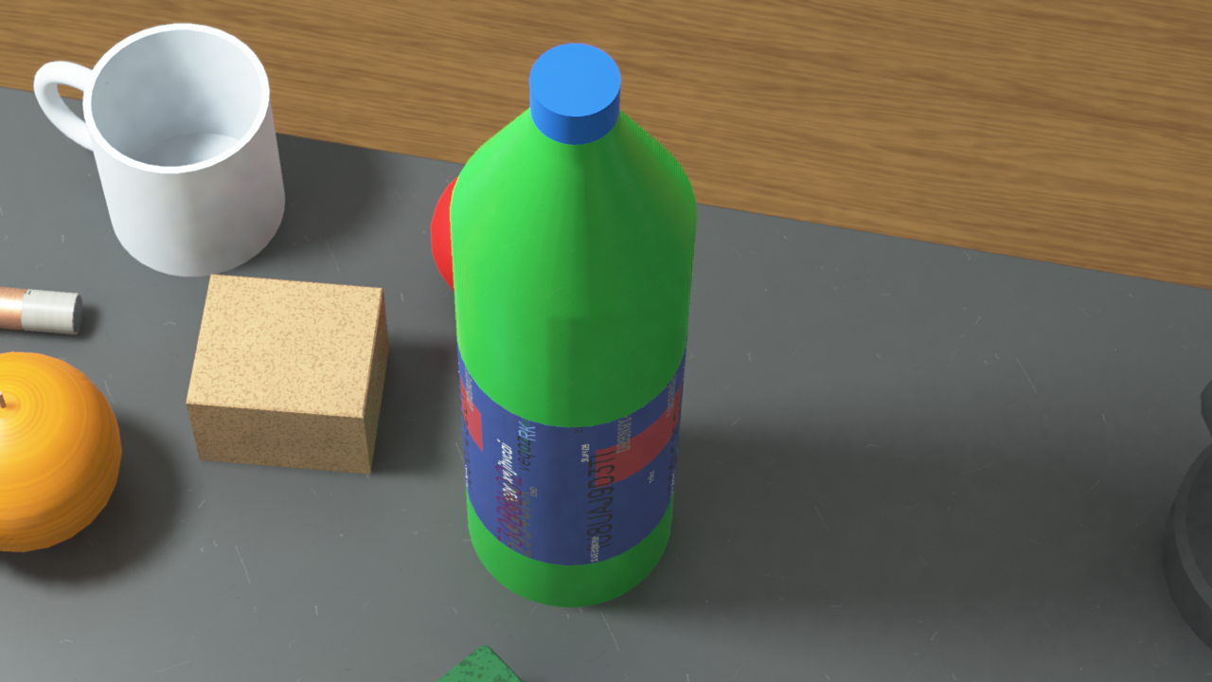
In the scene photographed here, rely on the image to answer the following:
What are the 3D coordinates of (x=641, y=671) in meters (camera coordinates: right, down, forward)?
(0.015, 0.138, 1.102)

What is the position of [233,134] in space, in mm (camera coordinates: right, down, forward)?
(-174, -96, 1231)

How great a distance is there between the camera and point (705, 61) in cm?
239.5

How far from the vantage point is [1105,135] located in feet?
7.741

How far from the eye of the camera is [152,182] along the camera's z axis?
113.5cm

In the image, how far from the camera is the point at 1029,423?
45.91 inches

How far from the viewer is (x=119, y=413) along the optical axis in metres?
1.161

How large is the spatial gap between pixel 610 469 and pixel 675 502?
0.429 feet

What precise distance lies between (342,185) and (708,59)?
1204mm

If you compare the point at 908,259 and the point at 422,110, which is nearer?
the point at 908,259

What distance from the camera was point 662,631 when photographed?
1.111 meters

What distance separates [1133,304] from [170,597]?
0.449 metres

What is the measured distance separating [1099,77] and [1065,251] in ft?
0.639

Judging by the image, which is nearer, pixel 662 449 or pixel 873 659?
pixel 662 449

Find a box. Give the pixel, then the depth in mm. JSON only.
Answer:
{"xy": [289, 374], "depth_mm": 1114}

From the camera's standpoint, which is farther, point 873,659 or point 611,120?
point 873,659

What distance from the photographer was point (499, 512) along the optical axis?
1.065 metres

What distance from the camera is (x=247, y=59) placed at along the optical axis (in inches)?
45.80
